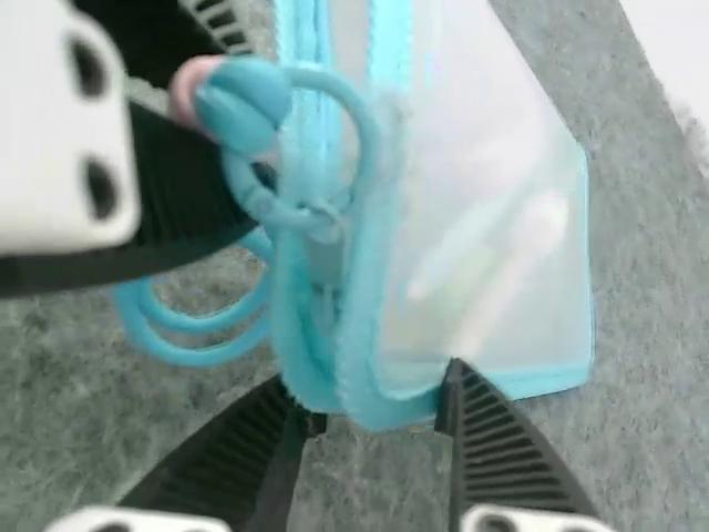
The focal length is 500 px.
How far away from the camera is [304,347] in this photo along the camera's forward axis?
0.100 meters

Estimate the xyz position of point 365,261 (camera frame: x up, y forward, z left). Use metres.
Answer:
(0.001, 0.094, 0.000)

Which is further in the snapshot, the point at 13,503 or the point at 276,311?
the point at 13,503

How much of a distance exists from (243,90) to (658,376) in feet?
0.990

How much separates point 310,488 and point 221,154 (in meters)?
0.138

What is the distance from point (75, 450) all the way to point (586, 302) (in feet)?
0.817

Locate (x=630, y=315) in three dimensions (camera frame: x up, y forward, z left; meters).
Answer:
(-0.028, 0.292, -0.155)

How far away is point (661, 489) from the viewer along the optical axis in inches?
11.15

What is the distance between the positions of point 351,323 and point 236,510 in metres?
0.037

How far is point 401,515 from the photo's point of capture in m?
0.196

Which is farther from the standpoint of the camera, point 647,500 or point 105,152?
point 647,500

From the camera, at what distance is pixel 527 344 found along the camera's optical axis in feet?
0.754

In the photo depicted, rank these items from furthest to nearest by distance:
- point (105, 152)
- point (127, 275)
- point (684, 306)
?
1. point (684, 306)
2. point (127, 275)
3. point (105, 152)

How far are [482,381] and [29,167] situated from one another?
0.313ft

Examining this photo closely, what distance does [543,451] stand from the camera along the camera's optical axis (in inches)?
3.48

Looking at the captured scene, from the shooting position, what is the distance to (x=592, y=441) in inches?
10.44

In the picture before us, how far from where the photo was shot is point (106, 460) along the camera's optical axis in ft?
0.514

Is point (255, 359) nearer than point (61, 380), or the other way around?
point (61, 380)

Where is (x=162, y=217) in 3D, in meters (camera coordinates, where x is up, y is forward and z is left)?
(0.007, 0.075, 0.030)

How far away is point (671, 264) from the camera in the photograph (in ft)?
1.039

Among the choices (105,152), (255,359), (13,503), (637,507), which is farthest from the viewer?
(637,507)

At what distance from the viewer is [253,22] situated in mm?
203

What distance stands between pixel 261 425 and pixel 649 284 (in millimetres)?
284
